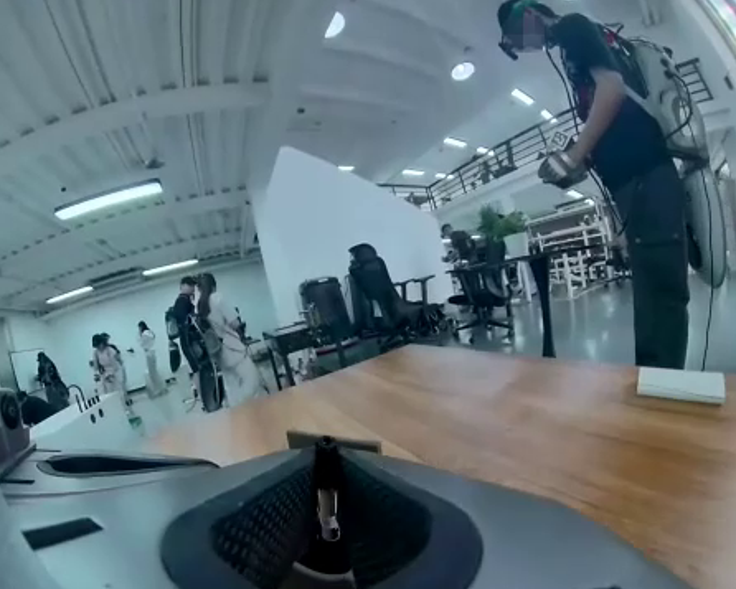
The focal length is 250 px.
How far from the camera would you say point [240, 352] is?
1: 198 centimetres
2: 112 centimetres

1

Estimate the camera's range to point [213, 457].
1: 85 centimetres
2: 128 centimetres
3: 57 centimetres
4: 38 centimetres

4

Would you say point [540, 335] is behind point [278, 297], depth-wise, from the camera's view?
1: No
2: Yes

1

440 centimetres: is point [291, 221] farther than that from the camera?
1: No
2: Yes

1

